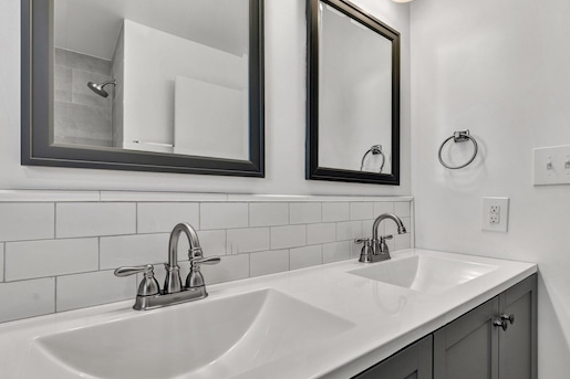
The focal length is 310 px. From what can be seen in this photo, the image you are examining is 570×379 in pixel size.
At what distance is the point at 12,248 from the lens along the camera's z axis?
24.1 inches

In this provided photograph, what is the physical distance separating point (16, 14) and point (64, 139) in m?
0.27

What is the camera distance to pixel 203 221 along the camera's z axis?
859mm

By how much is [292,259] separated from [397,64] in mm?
1071

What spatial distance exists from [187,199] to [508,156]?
1222 mm

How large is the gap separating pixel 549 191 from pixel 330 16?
3.44ft

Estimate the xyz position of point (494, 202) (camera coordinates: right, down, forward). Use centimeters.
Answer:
(84, 5, 126)

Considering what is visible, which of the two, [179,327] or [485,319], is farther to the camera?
[485,319]

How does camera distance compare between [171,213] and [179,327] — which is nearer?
[179,327]

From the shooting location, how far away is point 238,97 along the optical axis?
98 centimetres

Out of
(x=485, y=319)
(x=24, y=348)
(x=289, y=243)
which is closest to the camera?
(x=24, y=348)

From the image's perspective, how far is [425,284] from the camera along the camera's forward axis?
1.26 meters

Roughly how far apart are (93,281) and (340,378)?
0.58 metres

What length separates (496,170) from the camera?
1.26 m

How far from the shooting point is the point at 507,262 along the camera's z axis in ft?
3.87

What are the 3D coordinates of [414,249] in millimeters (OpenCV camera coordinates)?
(630, 292, 1507)

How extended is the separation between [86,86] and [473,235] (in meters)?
1.47

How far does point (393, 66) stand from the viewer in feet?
4.86

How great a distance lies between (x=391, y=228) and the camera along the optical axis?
142 centimetres

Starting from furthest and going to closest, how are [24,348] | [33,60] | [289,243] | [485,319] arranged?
[289,243]
[485,319]
[33,60]
[24,348]

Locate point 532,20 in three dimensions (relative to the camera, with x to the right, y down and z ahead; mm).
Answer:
(930, -635, 1182)

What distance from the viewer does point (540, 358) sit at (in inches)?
44.7

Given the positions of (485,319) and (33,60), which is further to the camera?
(485,319)
